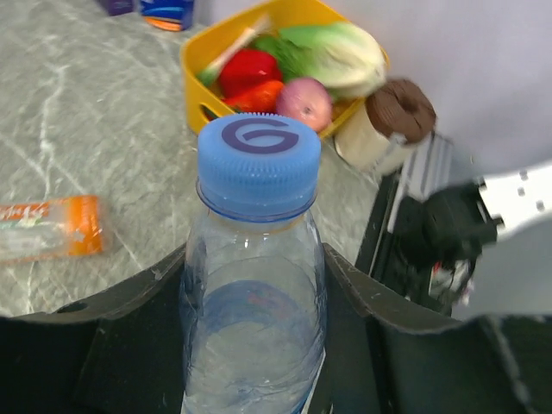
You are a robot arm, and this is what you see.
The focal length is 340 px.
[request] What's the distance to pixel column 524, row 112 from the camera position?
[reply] 575 millimetres
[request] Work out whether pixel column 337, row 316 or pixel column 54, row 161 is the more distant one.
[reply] Pixel column 54, row 161
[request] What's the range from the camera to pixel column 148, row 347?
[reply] 84 millimetres
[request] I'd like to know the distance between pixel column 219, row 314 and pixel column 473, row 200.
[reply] 365 millimetres
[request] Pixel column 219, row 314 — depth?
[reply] 107 millimetres
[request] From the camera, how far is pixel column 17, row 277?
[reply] 350 millimetres
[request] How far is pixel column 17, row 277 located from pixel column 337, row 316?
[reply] 384 millimetres
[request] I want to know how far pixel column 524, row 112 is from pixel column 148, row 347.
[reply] 704 millimetres
